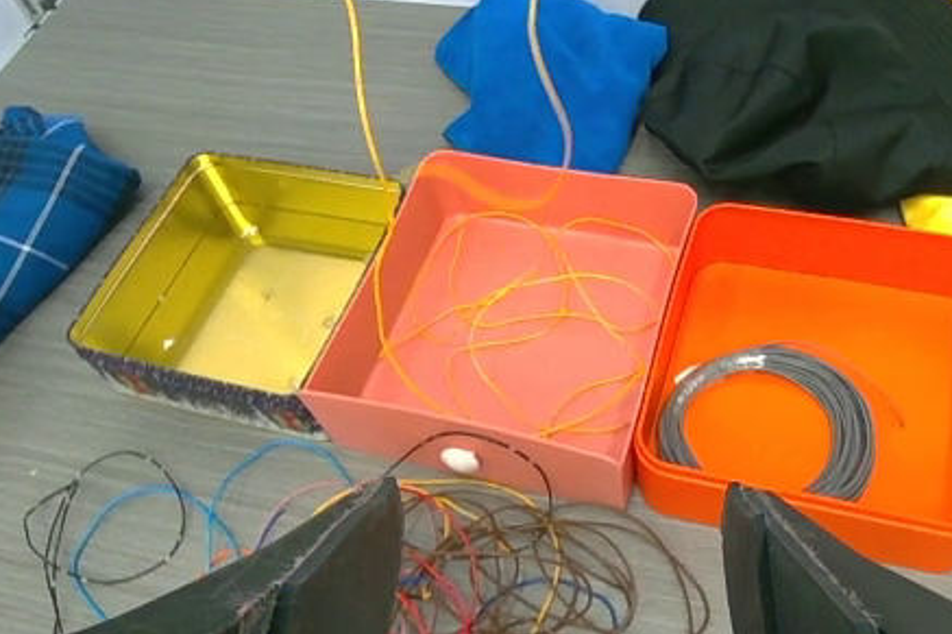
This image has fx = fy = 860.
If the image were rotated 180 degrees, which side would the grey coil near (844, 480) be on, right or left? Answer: left
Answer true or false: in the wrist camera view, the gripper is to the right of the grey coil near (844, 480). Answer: false
